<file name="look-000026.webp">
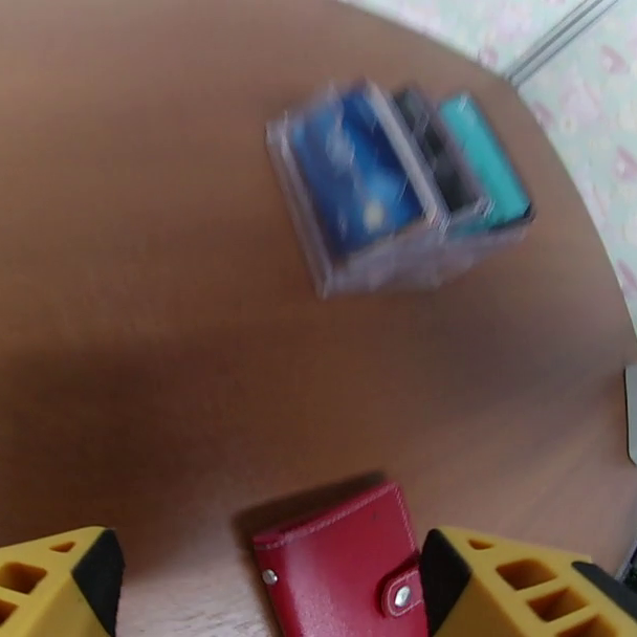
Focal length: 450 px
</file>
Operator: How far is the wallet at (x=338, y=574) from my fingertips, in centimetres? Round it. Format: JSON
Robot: {"result_cm": 9}
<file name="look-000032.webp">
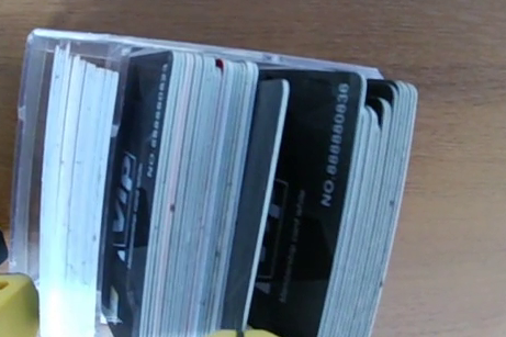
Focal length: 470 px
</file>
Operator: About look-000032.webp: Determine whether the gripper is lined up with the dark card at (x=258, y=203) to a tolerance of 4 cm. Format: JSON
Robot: {"result": true}
